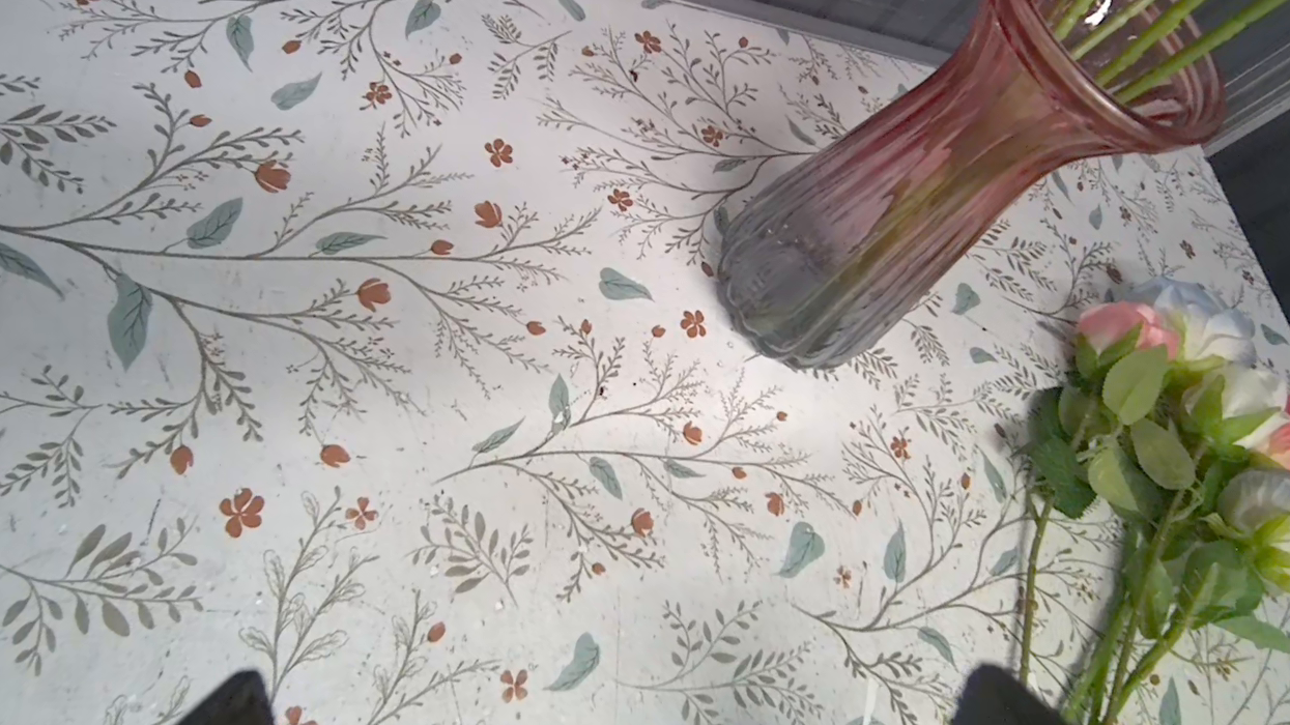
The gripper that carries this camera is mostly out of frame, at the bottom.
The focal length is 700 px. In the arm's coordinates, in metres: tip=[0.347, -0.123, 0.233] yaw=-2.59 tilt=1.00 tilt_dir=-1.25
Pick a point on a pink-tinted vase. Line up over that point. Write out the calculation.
Pink-tinted vase: pixel (910, 203)
Going straight down, the gripper lands at: (422, 717)
Error right in the image: about 0.170 m
Error up in the image: about 0.181 m
Image right, in the arm's axes = (cos(yaw), sin(yaw)) = (cos(-2.59), sin(-2.59)) = (-0.852, -0.524)
Image up, in the arm's axes = (-sin(yaw), cos(yaw)) = (0.524, -0.852)
Move = error right * image right + error up * image up = 0.170 * (-0.852, -0.524) + 0.181 * (0.524, -0.852) = (-0.050, -0.243) m
New position = tip + move = (0.347, -0.123) + (-0.050, -0.243) = (0.297, -0.366) m
Distance to move = sqrt((-0.050)^2 + (-0.243)^2) = 0.248 m
Already lined up (within 0.02 m)? 0.248 >= 0.02, so no
